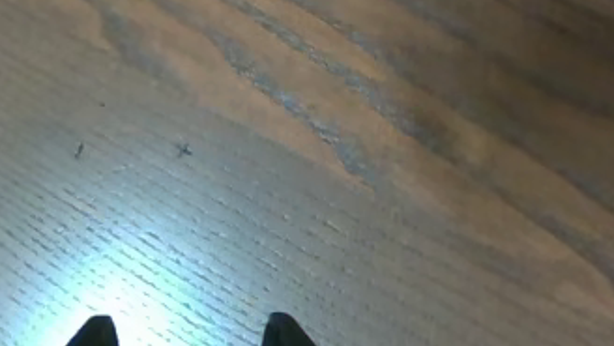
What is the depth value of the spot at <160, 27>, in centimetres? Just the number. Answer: 20.0
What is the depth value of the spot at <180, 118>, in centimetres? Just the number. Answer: 20.1
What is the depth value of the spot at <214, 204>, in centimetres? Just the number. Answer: 20.2
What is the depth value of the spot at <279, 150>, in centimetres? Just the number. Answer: 19.9
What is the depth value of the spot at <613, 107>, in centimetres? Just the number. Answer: 19.2
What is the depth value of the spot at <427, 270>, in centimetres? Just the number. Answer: 19.8
